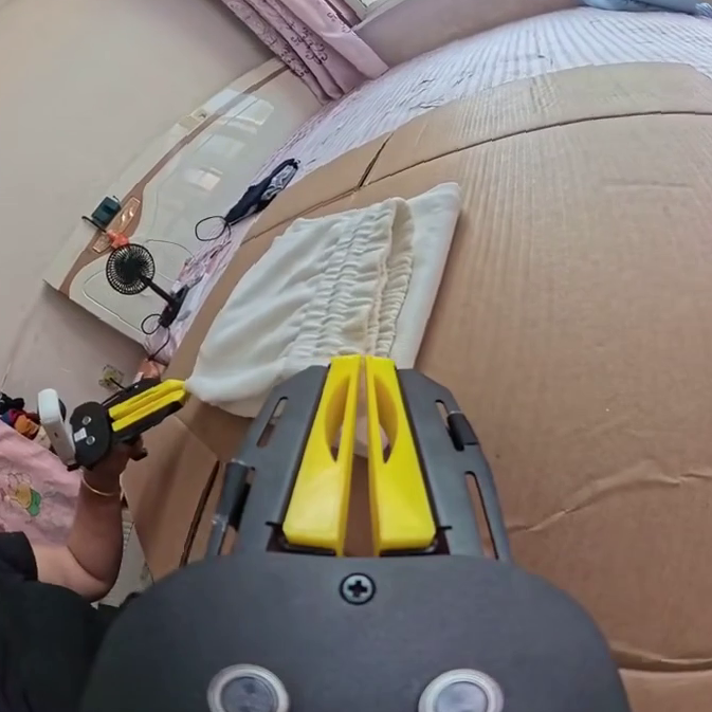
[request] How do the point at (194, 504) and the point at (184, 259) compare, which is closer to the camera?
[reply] The point at (194, 504)
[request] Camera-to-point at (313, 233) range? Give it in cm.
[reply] 42.3 cm
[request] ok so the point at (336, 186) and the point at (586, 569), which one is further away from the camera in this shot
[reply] The point at (336, 186)
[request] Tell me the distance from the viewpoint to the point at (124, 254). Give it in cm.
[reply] 107.6 cm
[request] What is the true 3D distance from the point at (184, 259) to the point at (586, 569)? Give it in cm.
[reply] 198.6 cm
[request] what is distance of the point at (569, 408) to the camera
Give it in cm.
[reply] 17.6 cm
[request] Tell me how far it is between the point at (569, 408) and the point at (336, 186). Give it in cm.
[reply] 72.5 cm
